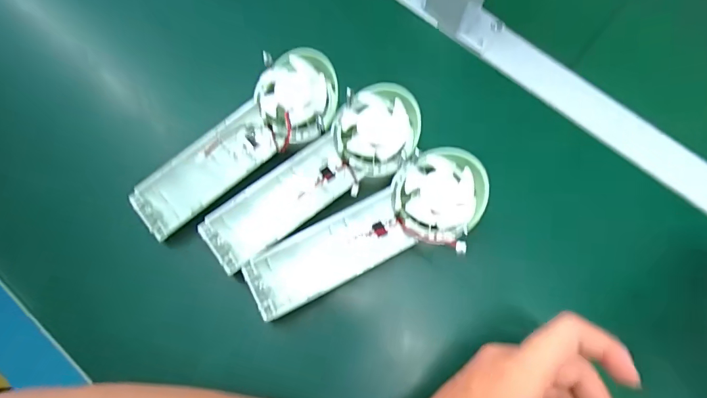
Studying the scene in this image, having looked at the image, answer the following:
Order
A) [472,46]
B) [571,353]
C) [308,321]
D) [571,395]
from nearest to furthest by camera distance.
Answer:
[571,353]
[571,395]
[308,321]
[472,46]

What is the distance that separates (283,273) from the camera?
27.3 cm

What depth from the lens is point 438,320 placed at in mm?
316

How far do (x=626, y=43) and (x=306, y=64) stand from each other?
327mm

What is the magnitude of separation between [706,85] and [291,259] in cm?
41.4

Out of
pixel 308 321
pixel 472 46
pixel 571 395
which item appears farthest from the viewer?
pixel 472 46

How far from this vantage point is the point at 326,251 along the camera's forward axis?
276mm

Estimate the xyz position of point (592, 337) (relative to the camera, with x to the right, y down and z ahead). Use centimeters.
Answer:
(13.2, 7.7, 21.8)

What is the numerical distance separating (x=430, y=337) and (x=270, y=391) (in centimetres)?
13.0

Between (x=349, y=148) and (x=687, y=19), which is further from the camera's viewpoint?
(x=687, y=19)

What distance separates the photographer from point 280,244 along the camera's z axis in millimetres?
276

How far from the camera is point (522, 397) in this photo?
0.202 metres

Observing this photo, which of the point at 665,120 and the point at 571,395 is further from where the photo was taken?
the point at 665,120

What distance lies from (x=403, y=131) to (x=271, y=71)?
10.8 cm

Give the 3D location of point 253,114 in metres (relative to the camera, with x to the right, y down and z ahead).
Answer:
(-0.076, -0.064, 0.300)

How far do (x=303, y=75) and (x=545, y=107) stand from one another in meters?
0.205

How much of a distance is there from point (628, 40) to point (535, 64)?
11.8 cm

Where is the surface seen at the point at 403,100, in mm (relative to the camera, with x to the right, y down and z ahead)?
(36, -71, 287)

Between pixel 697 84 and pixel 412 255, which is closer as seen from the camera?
pixel 412 255

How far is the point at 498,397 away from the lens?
208 mm

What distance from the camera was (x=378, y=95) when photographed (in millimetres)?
288

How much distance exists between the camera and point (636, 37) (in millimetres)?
391

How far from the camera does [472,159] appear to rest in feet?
0.901
